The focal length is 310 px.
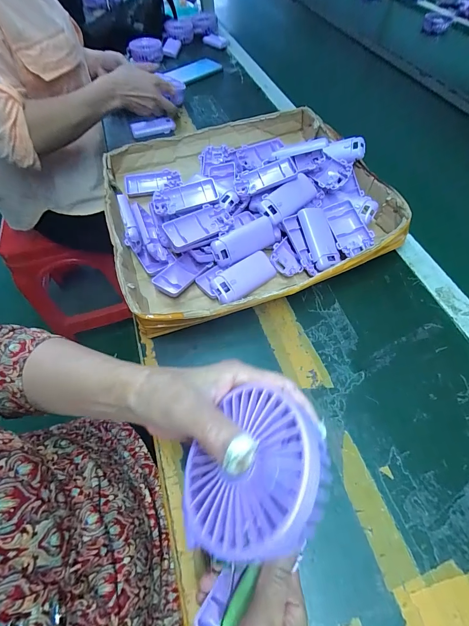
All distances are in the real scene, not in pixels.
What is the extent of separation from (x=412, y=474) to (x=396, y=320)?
18.1cm

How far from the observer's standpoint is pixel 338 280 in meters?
0.44

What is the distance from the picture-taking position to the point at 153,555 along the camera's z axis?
36.6 cm

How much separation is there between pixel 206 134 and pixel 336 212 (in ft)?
1.02

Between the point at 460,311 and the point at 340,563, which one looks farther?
the point at 460,311

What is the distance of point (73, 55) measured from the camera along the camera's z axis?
60.8 centimetres

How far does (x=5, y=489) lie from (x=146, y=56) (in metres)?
1.08

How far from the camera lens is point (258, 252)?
435 millimetres

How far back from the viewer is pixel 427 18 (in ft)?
3.32

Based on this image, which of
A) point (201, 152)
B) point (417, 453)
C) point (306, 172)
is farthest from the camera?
point (201, 152)

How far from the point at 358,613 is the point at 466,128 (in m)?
0.98

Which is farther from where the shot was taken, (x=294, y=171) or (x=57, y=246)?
(x=57, y=246)

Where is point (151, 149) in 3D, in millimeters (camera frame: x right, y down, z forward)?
(-152, -308, 561)

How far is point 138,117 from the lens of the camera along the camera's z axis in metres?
0.66

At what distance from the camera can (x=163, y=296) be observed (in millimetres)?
430

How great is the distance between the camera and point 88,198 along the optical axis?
2.471 feet

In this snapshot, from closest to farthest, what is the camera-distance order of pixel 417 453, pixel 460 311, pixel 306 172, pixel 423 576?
1. pixel 423 576
2. pixel 417 453
3. pixel 460 311
4. pixel 306 172

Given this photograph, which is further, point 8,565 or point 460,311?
point 460,311

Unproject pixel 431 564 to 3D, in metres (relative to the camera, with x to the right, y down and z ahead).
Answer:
(0.176, 0.220, 0.289)

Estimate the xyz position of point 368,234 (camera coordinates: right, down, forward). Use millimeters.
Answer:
(191, -115, 425)

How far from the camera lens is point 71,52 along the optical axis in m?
0.60

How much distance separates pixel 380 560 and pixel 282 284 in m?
0.30

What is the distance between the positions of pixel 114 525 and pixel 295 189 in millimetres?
459
